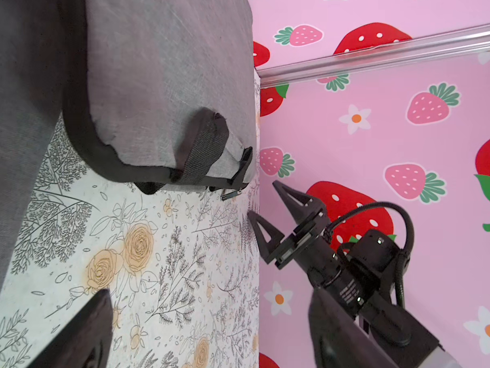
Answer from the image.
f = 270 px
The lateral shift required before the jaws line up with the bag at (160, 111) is 34 mm left.
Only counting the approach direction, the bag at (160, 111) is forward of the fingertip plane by 99 mm.
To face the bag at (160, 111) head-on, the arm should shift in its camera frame up.
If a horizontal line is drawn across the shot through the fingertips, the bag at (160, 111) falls above it.
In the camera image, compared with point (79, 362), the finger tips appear higher.
